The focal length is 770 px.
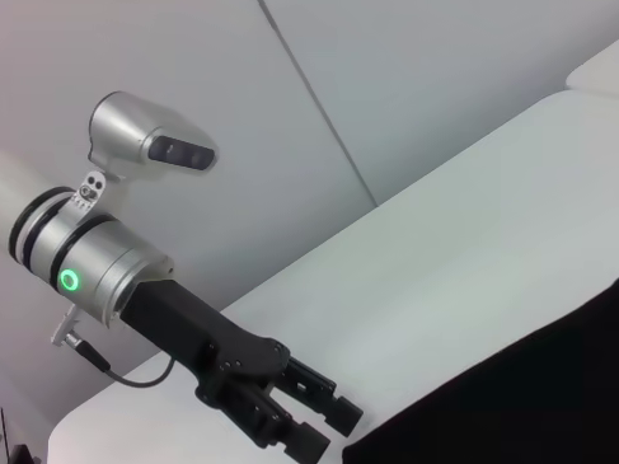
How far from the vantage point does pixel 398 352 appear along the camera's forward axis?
1.734 ft

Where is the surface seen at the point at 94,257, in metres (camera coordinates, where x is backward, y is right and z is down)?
(-0.468, -0.128, 0.015)

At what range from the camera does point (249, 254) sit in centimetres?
80.9

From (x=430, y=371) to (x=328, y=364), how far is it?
0.098 m

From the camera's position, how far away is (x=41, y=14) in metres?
0.681

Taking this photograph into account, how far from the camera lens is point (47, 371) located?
79.0 centimetres

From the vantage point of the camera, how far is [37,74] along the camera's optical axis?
2.293 feet

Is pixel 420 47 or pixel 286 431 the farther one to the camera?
pixel 420 47

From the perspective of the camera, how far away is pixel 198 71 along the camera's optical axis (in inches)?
28.70

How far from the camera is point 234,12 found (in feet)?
2.347

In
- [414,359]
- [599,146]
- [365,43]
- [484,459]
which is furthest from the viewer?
[365,43]

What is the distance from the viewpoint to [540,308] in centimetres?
48.5

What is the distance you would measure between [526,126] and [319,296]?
0.258 m

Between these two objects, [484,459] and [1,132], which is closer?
[484,459]

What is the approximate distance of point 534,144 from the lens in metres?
0.680

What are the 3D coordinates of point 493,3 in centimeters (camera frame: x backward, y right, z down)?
(-76.5, 18.4, -22.9)

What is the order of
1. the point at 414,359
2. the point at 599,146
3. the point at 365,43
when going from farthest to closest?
1. the point at 365,43
2. the point at 599,146
3. the point at 414,359

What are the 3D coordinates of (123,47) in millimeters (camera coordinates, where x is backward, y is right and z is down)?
(-706, -167, -166)

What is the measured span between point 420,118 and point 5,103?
0.394 metres

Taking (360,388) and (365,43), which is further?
(365,43)

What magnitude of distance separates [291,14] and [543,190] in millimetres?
291

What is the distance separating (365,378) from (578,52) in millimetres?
471

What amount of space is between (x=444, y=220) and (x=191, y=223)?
26.9 centimetres
